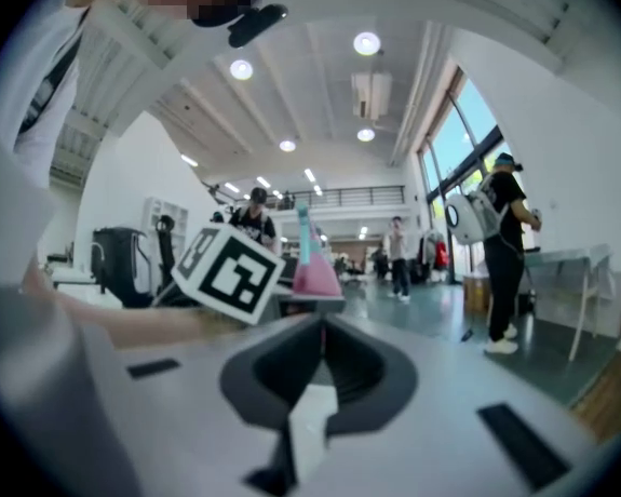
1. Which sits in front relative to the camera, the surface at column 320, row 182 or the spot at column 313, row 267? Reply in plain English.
The spot at column 313, row 267, by the look of it.
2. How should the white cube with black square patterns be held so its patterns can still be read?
By its edges, without covering the patterns
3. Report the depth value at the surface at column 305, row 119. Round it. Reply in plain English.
Roughly 16ft from the viewpoint.
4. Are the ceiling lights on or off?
The ceiling lights are on.
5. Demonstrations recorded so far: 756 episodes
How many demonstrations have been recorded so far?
So far, 756 episodes have been recorded.
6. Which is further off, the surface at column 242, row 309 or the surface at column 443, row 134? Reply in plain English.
The surface at column 443, row 134, by depth.
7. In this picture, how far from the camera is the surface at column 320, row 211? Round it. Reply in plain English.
It's 20ft away.
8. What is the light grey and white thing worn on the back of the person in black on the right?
A backpack
